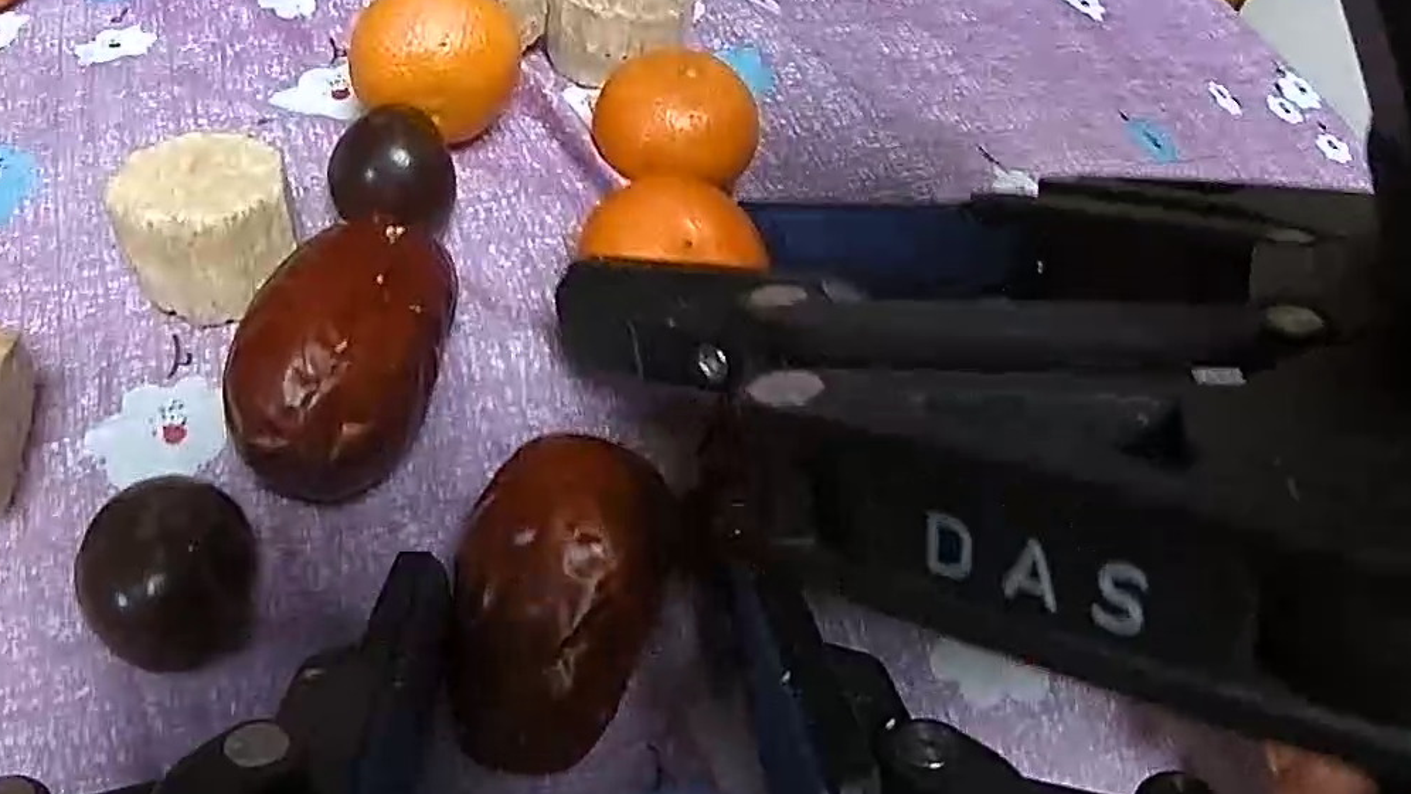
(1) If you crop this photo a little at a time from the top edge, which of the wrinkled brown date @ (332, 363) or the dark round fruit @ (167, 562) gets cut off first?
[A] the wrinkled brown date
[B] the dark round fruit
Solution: [A]
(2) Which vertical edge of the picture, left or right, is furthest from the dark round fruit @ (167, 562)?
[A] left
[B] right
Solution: [B]
